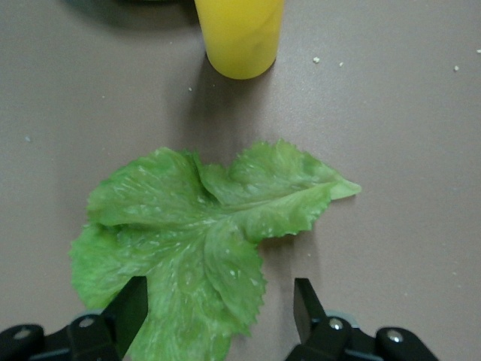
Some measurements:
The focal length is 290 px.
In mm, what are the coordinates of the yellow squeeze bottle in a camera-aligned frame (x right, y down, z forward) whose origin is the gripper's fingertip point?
(9, -131, -23)

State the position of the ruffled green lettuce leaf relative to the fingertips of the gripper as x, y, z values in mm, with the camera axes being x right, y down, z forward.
(-16, -35, 1)

